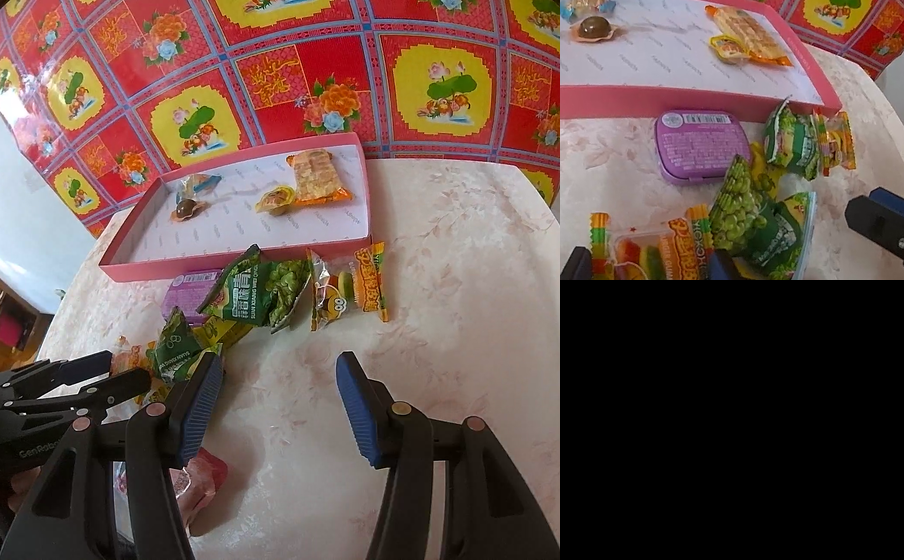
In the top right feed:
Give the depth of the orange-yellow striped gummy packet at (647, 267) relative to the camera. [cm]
Around 10.1cm.
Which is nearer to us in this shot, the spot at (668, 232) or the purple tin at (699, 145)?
The spot at (668, 232).
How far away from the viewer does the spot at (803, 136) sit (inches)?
Around 6.6in.
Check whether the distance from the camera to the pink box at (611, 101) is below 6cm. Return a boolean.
False
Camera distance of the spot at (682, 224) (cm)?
Around 11.7cm.
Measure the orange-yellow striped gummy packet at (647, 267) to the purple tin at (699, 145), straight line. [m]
Around 0.077m.
